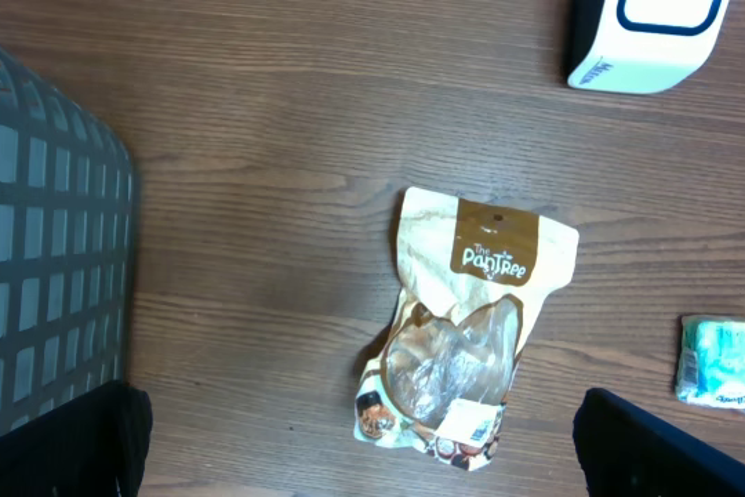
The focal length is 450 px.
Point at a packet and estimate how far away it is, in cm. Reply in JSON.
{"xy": [484, 254], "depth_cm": 34.8}
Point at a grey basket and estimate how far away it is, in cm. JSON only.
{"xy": [28, 185], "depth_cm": 22.0}
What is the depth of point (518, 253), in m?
0.35
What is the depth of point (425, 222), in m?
0.36
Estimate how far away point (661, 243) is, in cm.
39.6
